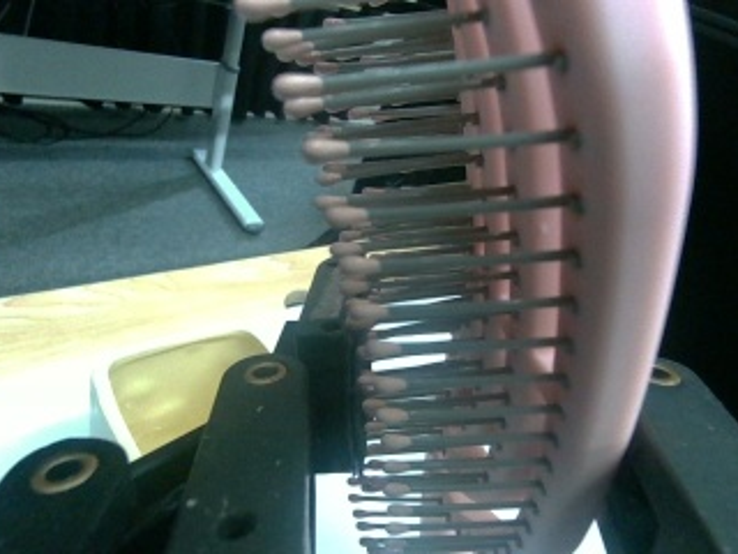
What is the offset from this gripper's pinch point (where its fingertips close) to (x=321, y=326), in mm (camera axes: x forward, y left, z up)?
(-28, 21, -1)

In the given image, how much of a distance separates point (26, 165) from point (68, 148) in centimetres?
16.9

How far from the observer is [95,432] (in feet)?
0.72

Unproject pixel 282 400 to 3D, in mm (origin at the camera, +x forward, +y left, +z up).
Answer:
(69, 12, -17)

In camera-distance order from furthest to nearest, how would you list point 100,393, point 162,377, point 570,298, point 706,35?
1. point 706,35
2. point 162,377
3. point 100,393
4. point 570,298

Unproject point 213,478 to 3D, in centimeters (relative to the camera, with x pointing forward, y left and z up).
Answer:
(5.5, 1.7, -2.2)

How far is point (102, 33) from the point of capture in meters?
1.55

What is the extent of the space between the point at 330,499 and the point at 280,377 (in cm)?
26.9

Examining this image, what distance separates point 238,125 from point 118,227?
3.118 ft

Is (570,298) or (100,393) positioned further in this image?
(100,393)

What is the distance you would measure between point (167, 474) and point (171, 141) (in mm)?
2050

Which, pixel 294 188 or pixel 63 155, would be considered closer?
pixel 63 155

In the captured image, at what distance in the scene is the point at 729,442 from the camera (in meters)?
0.06

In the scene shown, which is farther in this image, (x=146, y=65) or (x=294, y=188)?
(x=294, y=188)

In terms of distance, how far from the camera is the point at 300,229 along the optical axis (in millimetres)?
1728

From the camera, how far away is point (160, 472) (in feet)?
0.21

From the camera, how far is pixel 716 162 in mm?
894

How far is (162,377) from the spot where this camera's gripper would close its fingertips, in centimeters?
18.6

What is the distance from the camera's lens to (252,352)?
0.862 ft

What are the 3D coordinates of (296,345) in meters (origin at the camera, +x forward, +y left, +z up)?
(0.084, 0.012, -0.011)

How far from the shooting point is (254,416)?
0.215 feet

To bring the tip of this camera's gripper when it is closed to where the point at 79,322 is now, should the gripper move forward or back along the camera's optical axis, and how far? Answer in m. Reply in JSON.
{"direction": "forward", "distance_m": 0.279}

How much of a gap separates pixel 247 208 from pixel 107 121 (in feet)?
2.33

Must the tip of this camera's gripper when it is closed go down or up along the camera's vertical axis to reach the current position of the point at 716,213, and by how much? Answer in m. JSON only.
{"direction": "up", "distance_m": 0.125}

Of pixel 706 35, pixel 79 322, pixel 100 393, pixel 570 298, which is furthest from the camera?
pixel 706 35

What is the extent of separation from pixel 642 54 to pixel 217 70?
1.75 meters

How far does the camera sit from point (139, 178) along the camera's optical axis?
65.21 inches
